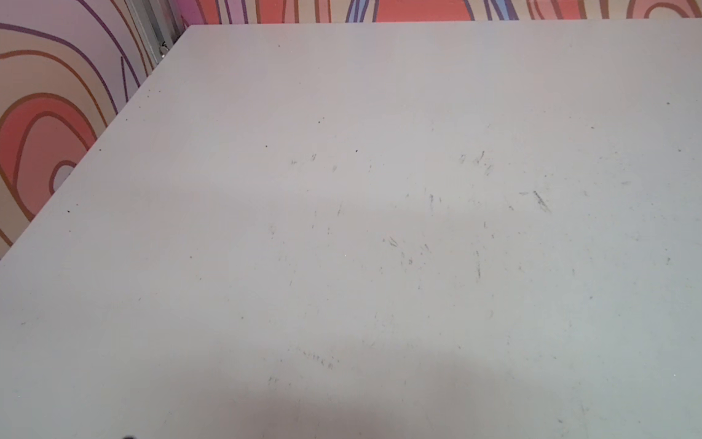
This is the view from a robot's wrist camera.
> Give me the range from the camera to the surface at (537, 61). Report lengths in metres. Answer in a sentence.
Seen from the camera, the surface at (537, 61) lies at a depth of 0.327 m.
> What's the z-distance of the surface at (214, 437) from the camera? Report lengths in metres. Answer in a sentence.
By my estimate, the surface at (214, 437) is 0.160 m from the camera.
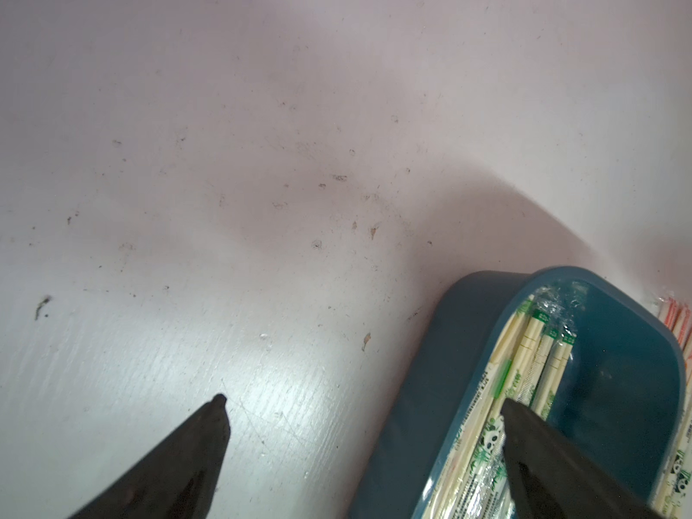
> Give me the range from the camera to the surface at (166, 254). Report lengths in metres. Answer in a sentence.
Seen from the camera, the surface at (166, 254) lies at a depth of 0.145 m.
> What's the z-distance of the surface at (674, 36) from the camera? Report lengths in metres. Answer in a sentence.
By my estimate, the surface at (674, 36) is 0.223 m from the camera.
